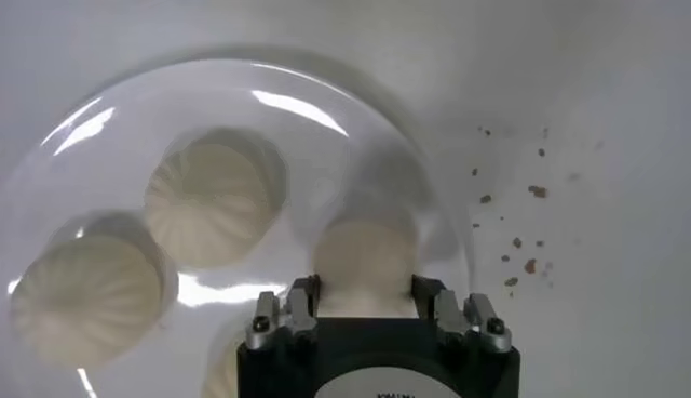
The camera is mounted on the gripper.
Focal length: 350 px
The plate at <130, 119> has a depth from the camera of 231 mm.
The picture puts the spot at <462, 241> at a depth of 253 mm.
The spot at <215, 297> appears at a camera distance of 248 mm.
